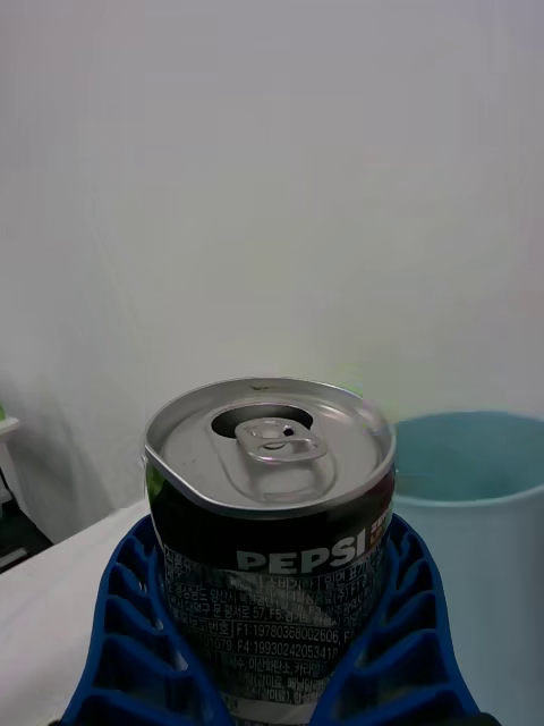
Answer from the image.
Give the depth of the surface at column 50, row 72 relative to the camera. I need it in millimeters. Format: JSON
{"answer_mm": 826}

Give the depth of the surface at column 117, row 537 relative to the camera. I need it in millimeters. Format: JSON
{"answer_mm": 785}

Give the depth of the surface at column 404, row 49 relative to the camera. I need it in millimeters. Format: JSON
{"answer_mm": 378}

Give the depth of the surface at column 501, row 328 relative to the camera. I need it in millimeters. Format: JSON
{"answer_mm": 391}

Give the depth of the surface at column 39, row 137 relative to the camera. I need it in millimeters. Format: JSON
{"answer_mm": 944}

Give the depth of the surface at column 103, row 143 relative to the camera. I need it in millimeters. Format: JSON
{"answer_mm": 765}

